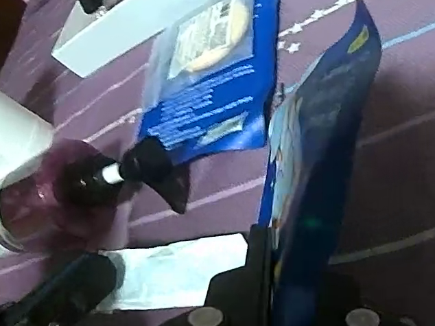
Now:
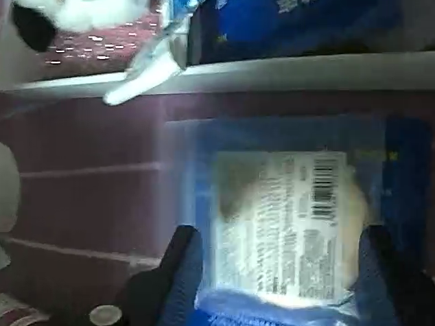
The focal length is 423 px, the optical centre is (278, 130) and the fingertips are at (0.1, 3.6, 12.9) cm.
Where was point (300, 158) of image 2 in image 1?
[216, 5]
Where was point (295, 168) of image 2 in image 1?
[213, 8]
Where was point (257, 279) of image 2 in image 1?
[190, 58]
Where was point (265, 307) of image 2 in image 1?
[192, 76]
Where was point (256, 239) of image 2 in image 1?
[191, 40]
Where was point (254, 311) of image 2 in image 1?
[187, 83]
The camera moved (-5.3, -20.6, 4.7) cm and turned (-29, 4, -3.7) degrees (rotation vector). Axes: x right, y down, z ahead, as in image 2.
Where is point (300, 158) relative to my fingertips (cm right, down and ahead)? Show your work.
Match in image 1: (216, 5)
Lens distortion: small
With the camera's turn undone = (216, 5) rotated by (29, -4, 3.7) degrees = (176, -312)
Parallax in y = -312 - 158 = -470 px
Pixels from centre = -312 - 130 = -442 px
Depth = (focal length * move down - pixels from centre * move ahead) / parallax = (423 * (-20.6) - (-442) * 4.7) / (-470) = (-8713.8 - (-2077.4)) / (-470) = -6636.4 / (-470) = 14.1 cm
Right of the camera = (x - centre x) * depth / focal length = (300 - 278) * 14.1 / 423 = 0.7 cm
Down from the camera = (y - centre y) * depth / focal length = (158 - 130) * 14.1 / 423 = 0.9 cm
From the fingertips = (right, down, depth) - fingertips = (0.7, 0.9, 14.1) - (0.1, 3.6, 12.9) = (0.6, -2.7, 1.2) cm
Between the fingers? no
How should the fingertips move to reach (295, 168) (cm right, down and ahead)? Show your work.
Match in image 1: (213, 8)
Lens distortion: small
With the camera's turn undone = (213, 8) rotated by (29, -4, 3.7) degrees = (172, -307)
Parallax in y = -307 - 168 = -475 px
Pixels from centre = -307 - 130 = -437 px
Depth = (focal length * move down - pixels from centre * move ahead) / parallax = (423 * (-20.6) - (-437) * 4.7) / (-475) = (-8713.8 - (-2053.9)) / (-475) = -6659.9 / (-475) = 14.0 cm
Right of the camera = (x - centre x) * depth / focal length = (295 - 278) * 14.0 / 423 = 0.6 cm
Down from the camera = (y - centre y) * depth / focal length = (168 - 130) * 14.0 / 423 = 1.3 cm
From the fingertips = (right, down, depth) - fingertips = (0.6, 1.3, 14.0) - (0.1, 3.6, 12.9) = (0.5, -2.3, 1.1) cm
Between the fingers? no
